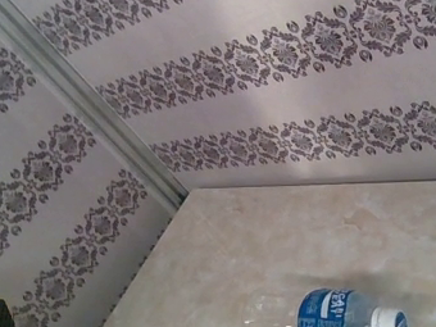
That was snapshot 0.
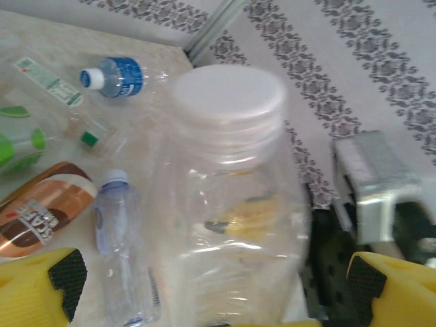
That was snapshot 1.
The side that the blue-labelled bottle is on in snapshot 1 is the left.
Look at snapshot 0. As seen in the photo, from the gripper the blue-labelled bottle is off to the right.
